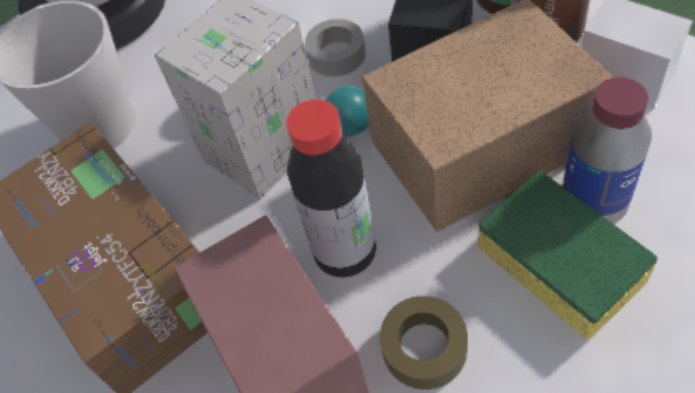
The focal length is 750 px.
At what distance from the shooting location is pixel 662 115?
57.2 centimetres

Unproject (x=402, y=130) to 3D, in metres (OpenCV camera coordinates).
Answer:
(0.036, -0.045, 0.497)

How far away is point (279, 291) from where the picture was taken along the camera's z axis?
42.6cm

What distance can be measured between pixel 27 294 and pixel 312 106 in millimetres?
279

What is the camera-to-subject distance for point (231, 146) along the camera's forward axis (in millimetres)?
529

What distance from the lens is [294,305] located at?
1.378 feet

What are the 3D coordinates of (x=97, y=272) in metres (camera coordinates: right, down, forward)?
(-0.160, 0.048, 0.478)

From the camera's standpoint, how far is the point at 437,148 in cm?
48.4

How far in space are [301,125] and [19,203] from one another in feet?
0.75

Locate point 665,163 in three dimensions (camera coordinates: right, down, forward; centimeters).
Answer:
(23.1, -2.5, 54.9)

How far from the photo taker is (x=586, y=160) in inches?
18.71

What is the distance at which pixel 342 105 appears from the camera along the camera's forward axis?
0.57m

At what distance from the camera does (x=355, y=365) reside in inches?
16.31

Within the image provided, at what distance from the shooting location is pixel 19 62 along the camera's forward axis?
58.1 centimetres
